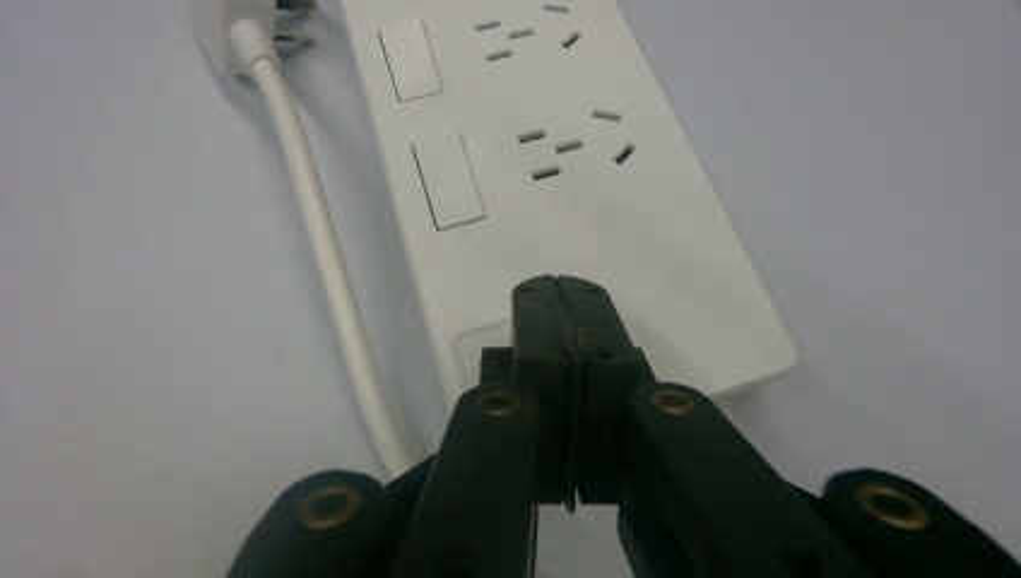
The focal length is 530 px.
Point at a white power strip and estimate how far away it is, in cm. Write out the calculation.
Position in the image: (547, 177)
Endpoints: (402, 234), (695, 156)
Size in the image = √((695 - 402)² + (234 - 156)²) = 303 px
True size ≈ 8.4 cm
Distance from the camera = focal length · true size / size in the image = 530 · 8.4 / 303 = 14.7 cm
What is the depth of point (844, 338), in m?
0.151
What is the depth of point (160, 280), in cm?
16.2
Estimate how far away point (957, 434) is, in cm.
14.1
